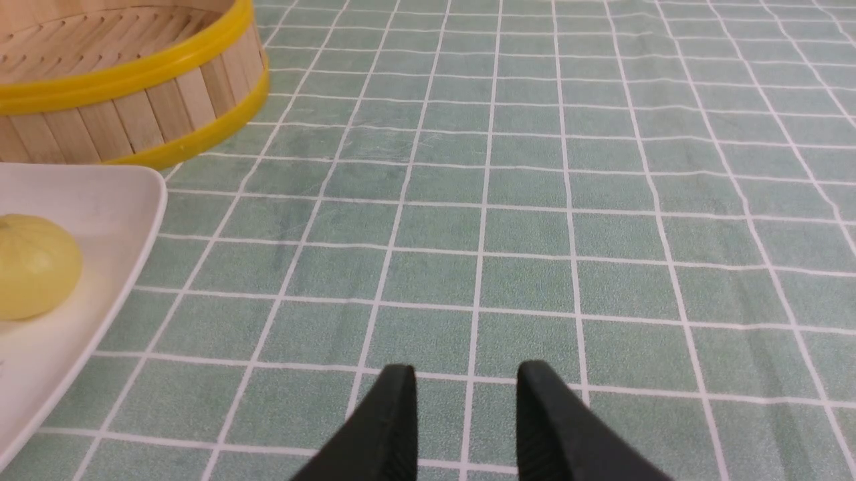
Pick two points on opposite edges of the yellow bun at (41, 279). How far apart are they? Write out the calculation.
Actual size: about 4.6 cm
Edges: (41, 217), (41, 315)
Size in pixels = 315 - 217 = 98 px
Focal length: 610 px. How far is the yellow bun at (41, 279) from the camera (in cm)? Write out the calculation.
Depth = focal length * actual size / size in pixels = 610 * 4.6 / 98 = 28.6 cm
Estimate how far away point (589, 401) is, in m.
0.25
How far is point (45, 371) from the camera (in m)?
0.26
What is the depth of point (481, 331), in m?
0.28
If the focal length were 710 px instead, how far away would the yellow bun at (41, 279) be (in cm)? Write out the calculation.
Depth = focal length * actual size / size in pixels = 710 * 4.6 / 98 = 33.3 cm
